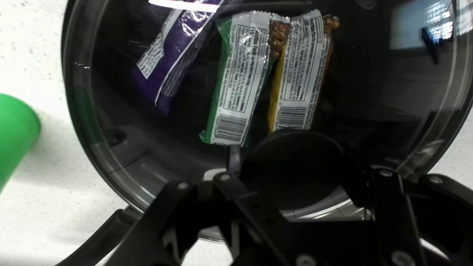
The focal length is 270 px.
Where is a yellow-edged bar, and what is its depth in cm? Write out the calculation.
Position in the image: (300, 74)
Edge pixels: (278, 67), (322, 78)
Apparent size = √((322 - 278)² + (78 - 67)²) = 45 px
Actual size ≈ 3.8 cm
Distance = focal length · actual size / apparent size = 270 · 3.8 / 45 = 22.8 cm
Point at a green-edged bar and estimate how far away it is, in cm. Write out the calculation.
Position in the image: (238, 78)
Edge pixels: (218, 74), (264, 82)
Apparent size = √((264 - 218)² + (82 - 74)²) = 47 px
Actual size ≈ 3.7 cm
Distance = focal length · actual size / apparent size = 270 · 3.7 / 47 = 21.3 cm
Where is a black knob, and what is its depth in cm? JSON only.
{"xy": [292, 166], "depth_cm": 14.7}
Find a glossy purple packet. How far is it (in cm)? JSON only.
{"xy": [166, 62], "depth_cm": 19.9}
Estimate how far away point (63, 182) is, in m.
0.319
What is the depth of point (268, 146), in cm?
14.3
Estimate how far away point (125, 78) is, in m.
0.233
